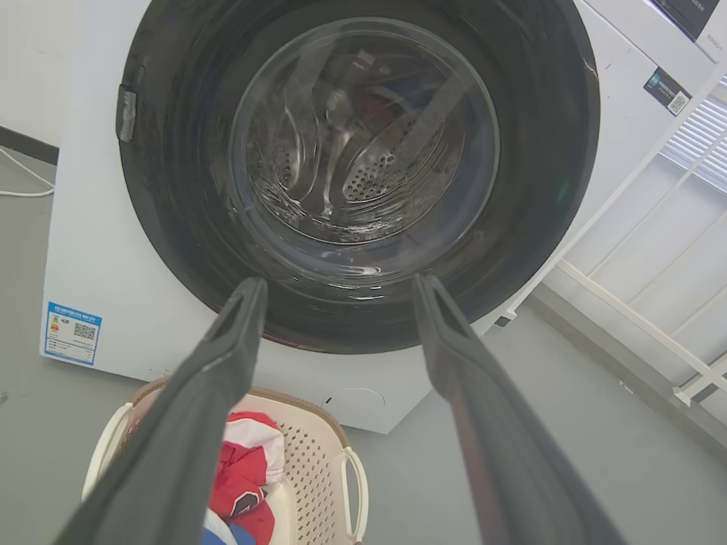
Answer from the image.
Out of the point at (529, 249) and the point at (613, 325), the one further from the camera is the point at (613, 325).
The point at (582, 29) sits 0.320 m from the camera.
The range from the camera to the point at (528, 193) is 0.418 m.
